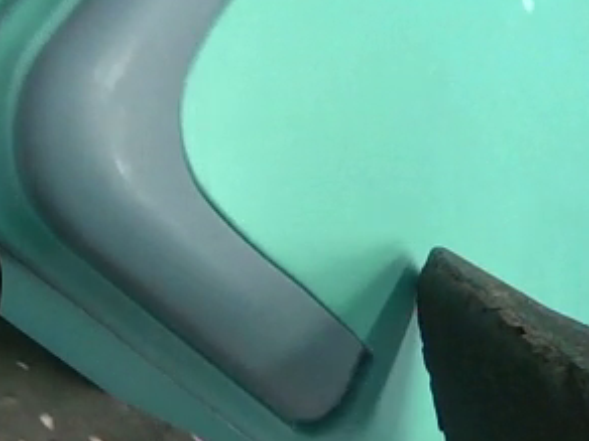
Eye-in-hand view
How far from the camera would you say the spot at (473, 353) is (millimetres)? about 124 mm
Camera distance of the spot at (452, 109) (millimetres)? about 159 mm
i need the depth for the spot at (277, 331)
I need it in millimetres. about 129 mm
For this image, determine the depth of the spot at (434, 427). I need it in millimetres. about 158 mm
